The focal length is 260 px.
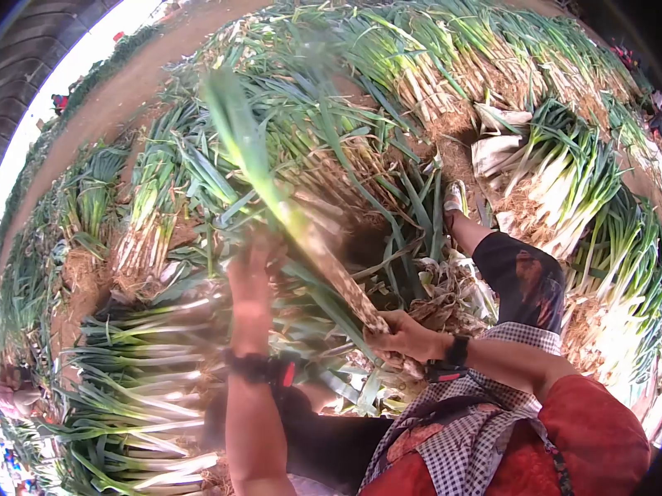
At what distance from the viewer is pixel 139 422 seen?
0.510 meters

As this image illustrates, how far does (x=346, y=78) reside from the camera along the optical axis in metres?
1.098

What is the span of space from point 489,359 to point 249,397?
341 millimetres

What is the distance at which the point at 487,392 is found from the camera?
342 millimetres

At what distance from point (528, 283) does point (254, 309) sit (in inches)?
19.57

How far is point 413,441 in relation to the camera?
11.54 inches

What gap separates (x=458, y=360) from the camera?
1.136ft

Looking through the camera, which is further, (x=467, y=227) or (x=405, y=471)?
(x=467, y=227)

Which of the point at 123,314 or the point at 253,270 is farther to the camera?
the point at 123,314

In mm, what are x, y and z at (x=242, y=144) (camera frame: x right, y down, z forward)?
(-129, -157, 342)

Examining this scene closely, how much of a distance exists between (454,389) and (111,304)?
1546 millimetres

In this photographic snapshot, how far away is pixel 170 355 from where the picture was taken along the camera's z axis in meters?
0.772

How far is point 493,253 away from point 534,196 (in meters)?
0.388

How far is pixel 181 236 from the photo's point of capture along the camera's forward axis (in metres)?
1.036

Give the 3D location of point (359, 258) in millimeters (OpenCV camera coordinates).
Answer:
(86, 31, 751)

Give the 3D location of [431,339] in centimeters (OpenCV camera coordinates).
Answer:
(15.0, 13.3, 34.0)

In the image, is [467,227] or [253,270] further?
[467,227]

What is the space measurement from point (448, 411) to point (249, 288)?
37.3 cm

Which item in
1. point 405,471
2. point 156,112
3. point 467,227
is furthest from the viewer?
point 156,112

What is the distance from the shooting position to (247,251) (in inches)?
12.94

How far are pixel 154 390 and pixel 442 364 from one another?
88.6 cm

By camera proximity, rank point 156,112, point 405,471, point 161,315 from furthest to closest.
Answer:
point 156,112, point 161,315, point 405,471

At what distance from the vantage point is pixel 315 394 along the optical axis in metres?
0.563
